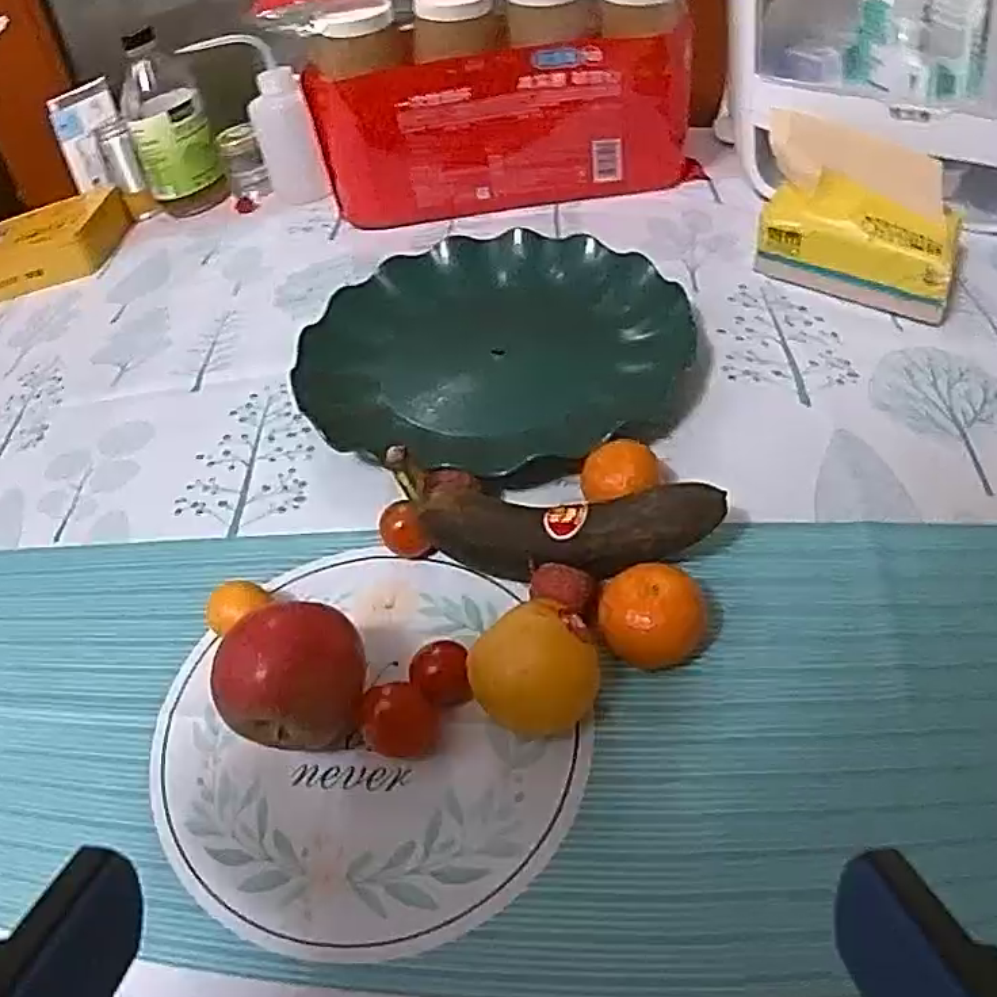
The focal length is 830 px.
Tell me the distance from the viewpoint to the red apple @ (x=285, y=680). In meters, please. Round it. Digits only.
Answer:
0.31
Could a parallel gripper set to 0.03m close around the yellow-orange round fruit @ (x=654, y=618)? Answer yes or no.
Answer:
no
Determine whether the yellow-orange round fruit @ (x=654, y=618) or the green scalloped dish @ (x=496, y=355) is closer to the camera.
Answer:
yellow-orange round fruit
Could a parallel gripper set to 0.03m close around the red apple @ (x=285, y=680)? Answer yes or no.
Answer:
no
